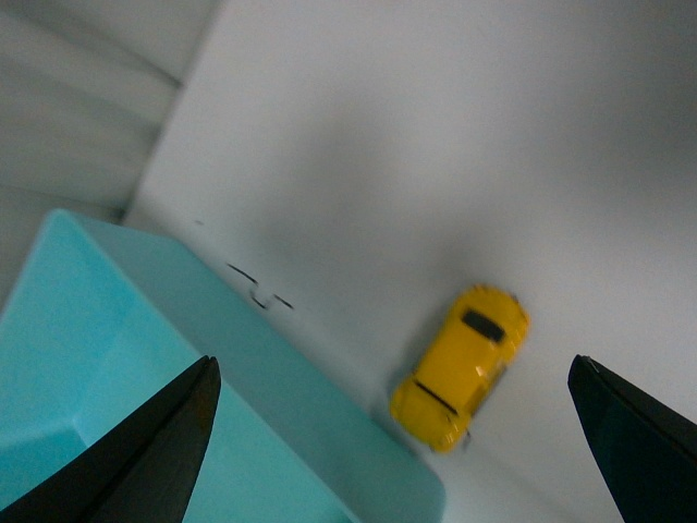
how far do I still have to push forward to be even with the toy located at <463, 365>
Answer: 10.3 cm
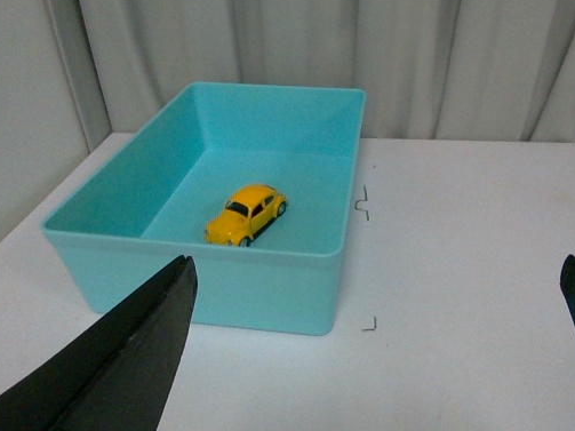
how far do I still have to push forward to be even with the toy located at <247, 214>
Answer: 28.7 cm
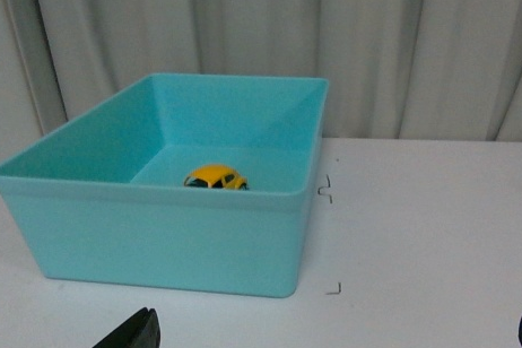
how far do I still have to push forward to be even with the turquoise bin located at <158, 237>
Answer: 22.2 cm
